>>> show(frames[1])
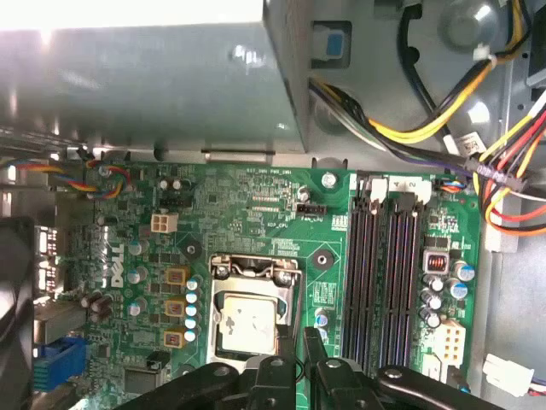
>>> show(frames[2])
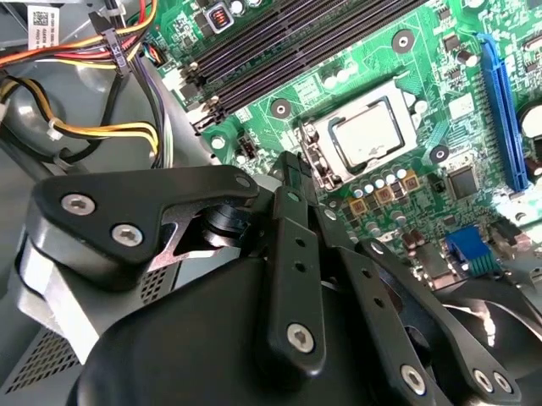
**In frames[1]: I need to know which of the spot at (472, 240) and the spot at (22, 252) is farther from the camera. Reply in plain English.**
Ranking the spot at (472, 240) and the spot at (22, 252) by depth, the farther comes out as the spot at (472, 240).

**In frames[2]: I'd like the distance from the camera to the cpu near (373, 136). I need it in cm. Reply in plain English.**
Measured from the camera, the cpu near (373, 136) is 19.8 cm away.

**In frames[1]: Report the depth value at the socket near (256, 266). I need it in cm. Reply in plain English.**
The distance between the lens and the socket near (256, 266) is 18.4 cm.

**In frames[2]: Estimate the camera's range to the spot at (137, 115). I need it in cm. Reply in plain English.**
Measured from the camera, the spot at (137, 115) is 20.8 cm away.

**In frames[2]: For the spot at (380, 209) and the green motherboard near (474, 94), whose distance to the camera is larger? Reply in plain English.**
Of the spot at (380, 209) and the green motherboard near (474, 94), the camera is farther from the spot at (380, 209).

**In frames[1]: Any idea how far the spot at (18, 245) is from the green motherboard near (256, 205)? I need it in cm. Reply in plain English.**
The distance from the spot at (18, 245) to the green motherboard near (256, 205) is 10.9 cm.

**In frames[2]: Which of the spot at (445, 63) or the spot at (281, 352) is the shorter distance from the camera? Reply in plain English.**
Between the spot at (281, 352) and the spot at (445, 63), the nearer to the camera turns out to be the spot at (281, 352).

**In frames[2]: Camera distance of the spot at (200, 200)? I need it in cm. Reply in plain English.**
The estimated depth of the spot at (200, 200) from the camera is 9.7 cm.

